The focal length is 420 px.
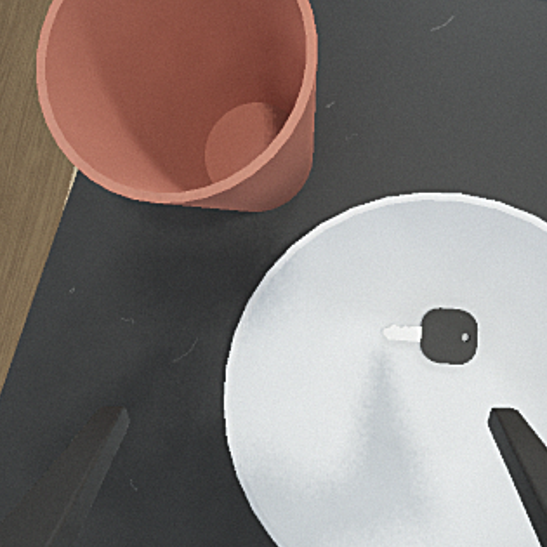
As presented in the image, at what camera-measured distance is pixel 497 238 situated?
174 mm

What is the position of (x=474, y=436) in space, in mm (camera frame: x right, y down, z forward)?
(99, 80, 200)

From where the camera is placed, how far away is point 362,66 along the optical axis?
0.709 feet

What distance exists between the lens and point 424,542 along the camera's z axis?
188 mm

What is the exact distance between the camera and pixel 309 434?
0.682ft

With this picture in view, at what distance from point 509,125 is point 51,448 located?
0.991 ft

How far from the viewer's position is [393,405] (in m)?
0.208

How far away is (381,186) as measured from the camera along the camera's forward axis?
0.701 ft

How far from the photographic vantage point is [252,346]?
190 mm

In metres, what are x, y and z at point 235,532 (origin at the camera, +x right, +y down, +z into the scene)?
(-0.019, 0.136, 0.229)

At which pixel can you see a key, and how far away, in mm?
(441, 336), 200 mm

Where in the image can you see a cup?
(183, 66)

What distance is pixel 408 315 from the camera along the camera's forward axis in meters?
0.207

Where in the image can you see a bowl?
[410,428]
